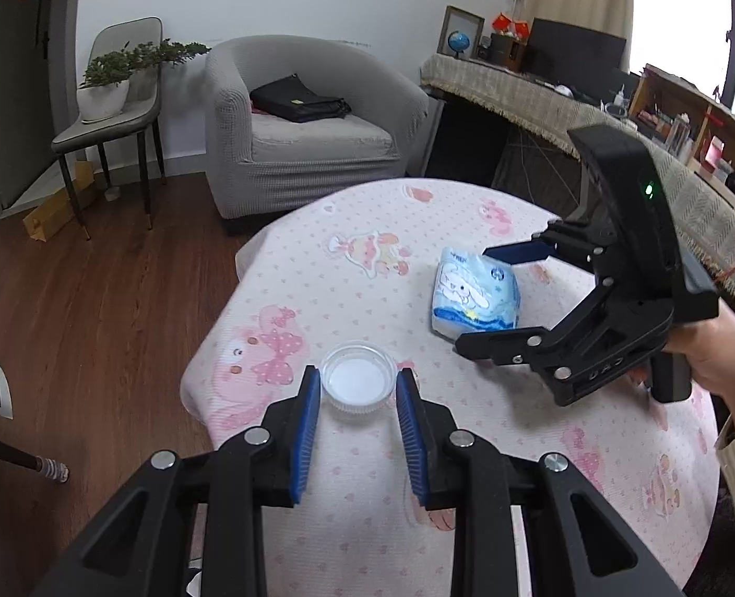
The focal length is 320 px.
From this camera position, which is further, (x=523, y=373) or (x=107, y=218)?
(x=107, y=218)

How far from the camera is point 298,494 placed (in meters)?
0.07

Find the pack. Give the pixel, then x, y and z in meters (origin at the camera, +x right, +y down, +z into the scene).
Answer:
[470,289], at (0.066, -0.006, 0.200)

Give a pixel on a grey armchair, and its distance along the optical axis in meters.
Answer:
[303, 138], 0.839 meters

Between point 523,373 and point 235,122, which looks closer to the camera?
point 523,373

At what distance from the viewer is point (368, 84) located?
3.294ft

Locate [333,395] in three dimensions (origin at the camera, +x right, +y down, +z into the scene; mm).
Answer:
(-13, 38, 122)

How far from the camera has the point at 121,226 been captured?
37.91 inches

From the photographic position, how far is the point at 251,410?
5.29 inches

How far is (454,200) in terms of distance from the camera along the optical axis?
1.082 ft

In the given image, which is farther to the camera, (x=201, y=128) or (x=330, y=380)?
(x=201, y=128)

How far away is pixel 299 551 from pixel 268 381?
0.08 m

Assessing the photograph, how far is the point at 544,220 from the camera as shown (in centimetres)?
35.6

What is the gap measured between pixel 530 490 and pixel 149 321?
35.84 inches

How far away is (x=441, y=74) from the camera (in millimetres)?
1243

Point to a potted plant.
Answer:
[109,80]

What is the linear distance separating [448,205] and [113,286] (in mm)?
984

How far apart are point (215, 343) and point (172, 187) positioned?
141.1 centimetres

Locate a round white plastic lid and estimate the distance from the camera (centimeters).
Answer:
(358, 385), 12.7 centimeters

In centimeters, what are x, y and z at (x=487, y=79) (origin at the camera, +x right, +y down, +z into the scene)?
(49.5, -88.2, 101.2)

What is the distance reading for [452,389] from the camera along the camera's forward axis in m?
0.16
